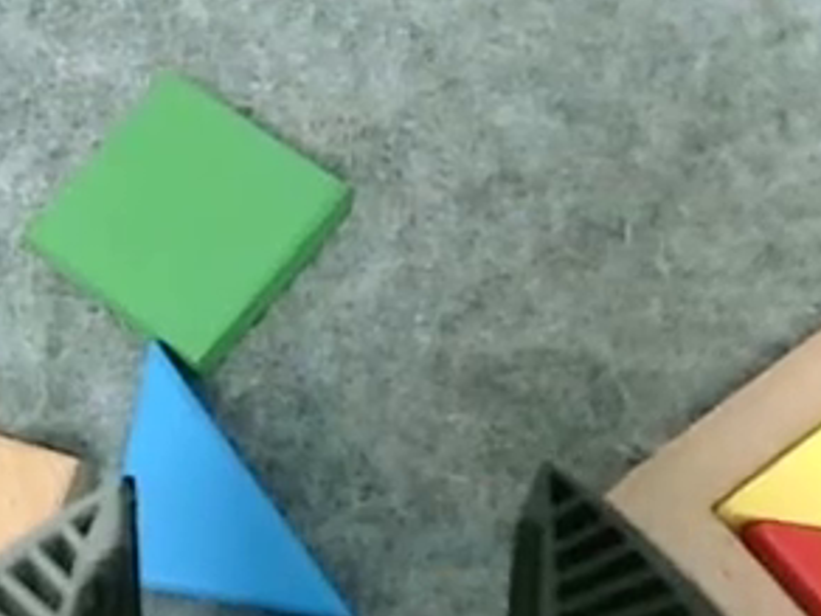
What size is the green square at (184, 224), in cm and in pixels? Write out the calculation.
True size ≈ 3.4 cm
Edges: (117, 310), (261, 126)
Size in pixels = √((261 - 117)² + (310 - 126)²) = 234 px
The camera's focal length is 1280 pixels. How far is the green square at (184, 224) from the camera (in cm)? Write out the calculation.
Depth = focal length × true size / size in pixels = 1280 × 3.4 / 234 = 18.6 cm
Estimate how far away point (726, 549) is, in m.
0.162
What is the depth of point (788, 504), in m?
0.160
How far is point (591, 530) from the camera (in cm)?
11.4
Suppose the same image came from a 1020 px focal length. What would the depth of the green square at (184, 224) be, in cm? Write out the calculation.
Depth = focal length × true size / size in pixels = 1020 × 3.4 / 234 = 14.8 cm
